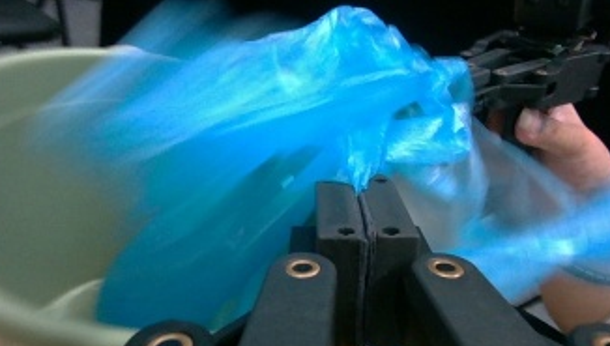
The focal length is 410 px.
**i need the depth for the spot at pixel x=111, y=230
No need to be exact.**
33 centimeters, roughly.

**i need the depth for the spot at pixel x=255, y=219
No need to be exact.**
14 centimeters, roughly.

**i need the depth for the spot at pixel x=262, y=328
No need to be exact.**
6 centimeters, roughly.

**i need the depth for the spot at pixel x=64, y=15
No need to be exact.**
113 centimeters, roughly.

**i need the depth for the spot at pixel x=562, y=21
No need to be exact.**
23 centimeters, roughly.

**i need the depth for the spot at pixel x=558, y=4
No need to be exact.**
23 centimeters, roughly.

